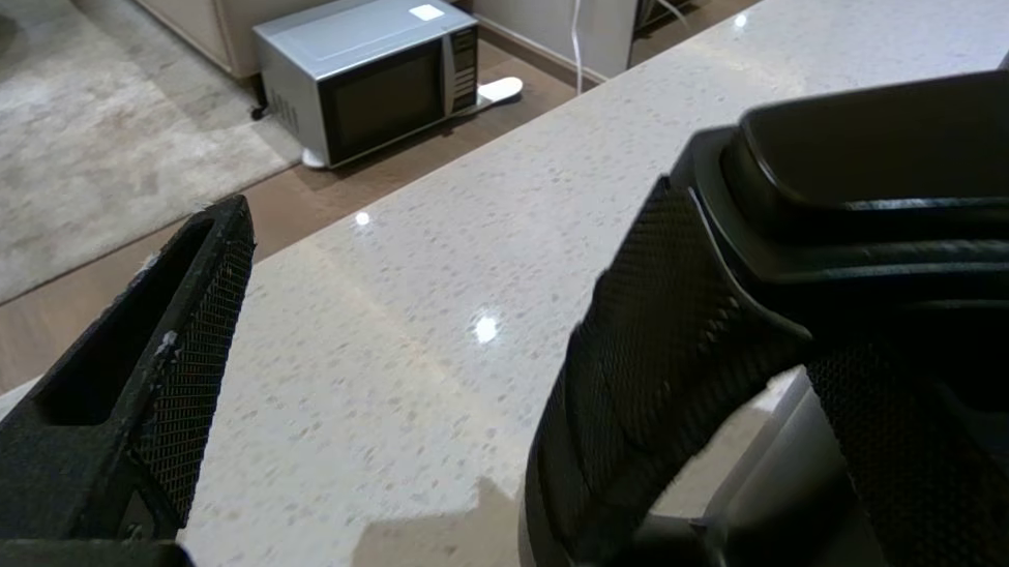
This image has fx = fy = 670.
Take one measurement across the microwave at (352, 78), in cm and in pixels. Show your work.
Actual size ≈ 55.0 cm
Edges: (268, 104), (476, 41)
Size in pixels = sqrt((476 - 268)^2 + (104 - 41)^2) = 217 px
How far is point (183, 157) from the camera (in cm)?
169.4
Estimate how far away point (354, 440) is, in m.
0.25
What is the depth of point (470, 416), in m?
0.26
